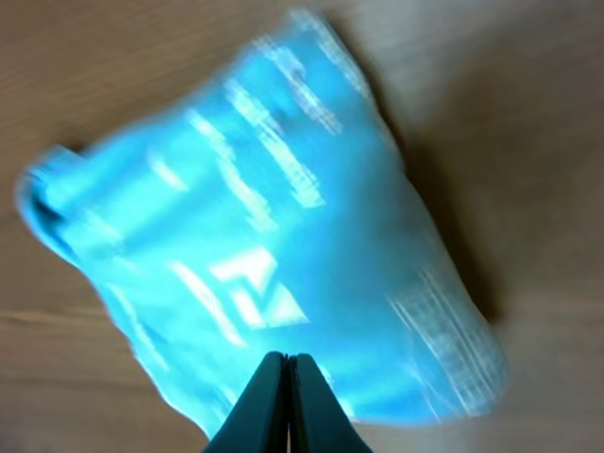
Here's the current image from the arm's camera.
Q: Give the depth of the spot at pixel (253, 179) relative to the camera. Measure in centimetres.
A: 17 centimetres
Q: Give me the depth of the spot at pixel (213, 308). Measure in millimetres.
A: 206 millimetres
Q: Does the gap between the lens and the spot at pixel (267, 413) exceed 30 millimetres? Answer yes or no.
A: yes
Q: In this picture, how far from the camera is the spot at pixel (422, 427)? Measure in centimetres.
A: 25 centimetres
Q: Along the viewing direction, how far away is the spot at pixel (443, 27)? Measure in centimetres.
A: 16 centimetres
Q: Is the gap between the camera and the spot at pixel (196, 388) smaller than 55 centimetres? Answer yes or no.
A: yes
